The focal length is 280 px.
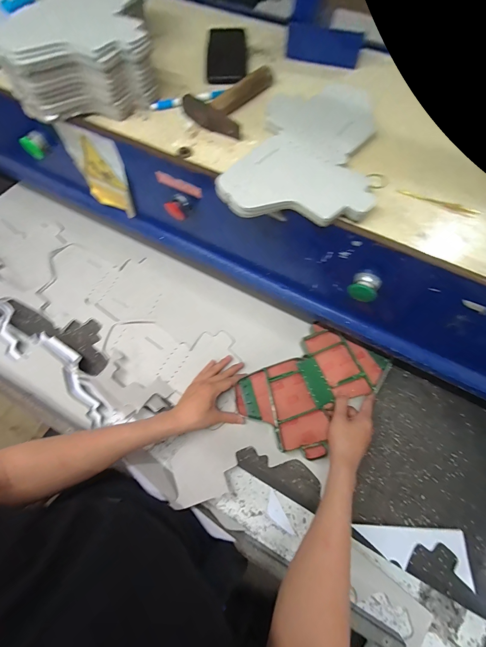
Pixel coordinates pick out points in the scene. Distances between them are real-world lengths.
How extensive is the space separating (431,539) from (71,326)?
31.89 inches

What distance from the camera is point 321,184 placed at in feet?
1.270

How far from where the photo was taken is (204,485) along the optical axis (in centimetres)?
50.8

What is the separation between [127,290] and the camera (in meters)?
0.669

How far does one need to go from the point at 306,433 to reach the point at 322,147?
0.471 metres

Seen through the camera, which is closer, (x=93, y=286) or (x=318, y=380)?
(x=318, y=380)

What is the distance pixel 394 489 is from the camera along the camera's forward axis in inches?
20.20

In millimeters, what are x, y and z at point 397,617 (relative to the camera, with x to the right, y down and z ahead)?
(257, 488, 470)

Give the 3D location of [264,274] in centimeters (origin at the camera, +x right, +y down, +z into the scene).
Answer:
(4.1, -9.5, 54.6)

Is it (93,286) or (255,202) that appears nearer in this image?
(255,202)

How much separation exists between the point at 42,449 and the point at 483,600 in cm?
71.9

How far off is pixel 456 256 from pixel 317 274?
18.7 centimetres

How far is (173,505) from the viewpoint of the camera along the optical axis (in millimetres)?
481

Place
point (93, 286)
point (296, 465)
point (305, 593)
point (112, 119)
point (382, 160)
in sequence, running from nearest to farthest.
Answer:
point (305, 593), point (382, 160), point (112, 119), point (296, 465), point (93, 286)

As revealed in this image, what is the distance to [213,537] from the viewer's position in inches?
18.39

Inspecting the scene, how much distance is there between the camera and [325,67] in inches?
20.19

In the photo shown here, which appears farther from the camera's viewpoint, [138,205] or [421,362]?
[138,205]

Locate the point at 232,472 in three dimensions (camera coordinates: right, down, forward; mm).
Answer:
(-21, 291, 551)

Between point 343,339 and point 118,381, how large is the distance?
18.54 inches

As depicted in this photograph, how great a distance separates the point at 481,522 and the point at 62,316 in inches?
35.86

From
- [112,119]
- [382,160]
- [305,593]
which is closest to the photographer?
[305,593]

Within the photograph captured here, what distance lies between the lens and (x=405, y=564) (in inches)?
18.72

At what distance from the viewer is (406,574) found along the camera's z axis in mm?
491
